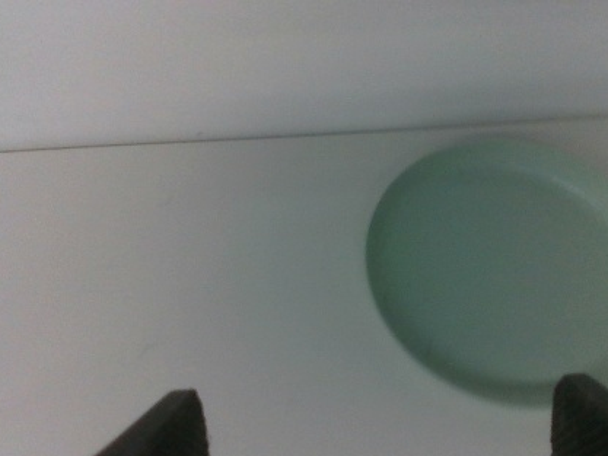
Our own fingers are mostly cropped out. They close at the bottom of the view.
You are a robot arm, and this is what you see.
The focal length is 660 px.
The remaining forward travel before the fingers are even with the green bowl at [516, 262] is thirty-one centimetres.
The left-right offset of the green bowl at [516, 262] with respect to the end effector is ten centimetres right.
